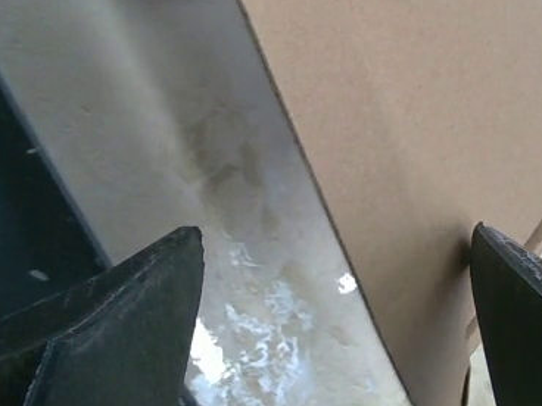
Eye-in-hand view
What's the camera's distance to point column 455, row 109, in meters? 0.141 m
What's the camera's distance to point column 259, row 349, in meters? 0.248 m
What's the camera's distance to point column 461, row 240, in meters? 0.147 m
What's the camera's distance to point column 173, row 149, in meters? 0.229 m
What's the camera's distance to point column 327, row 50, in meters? 0.112 m
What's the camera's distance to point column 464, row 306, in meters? 0.151 m
